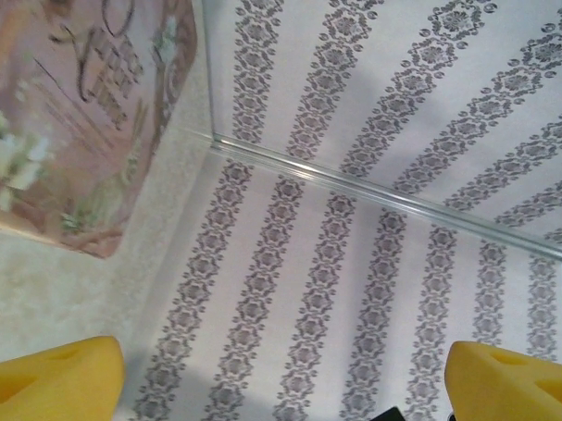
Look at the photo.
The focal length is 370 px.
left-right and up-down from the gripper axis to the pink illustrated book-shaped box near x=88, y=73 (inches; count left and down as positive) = (3, -2)
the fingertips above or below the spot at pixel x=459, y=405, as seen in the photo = above
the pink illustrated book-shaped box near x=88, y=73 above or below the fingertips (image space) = above
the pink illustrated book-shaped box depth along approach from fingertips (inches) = 4
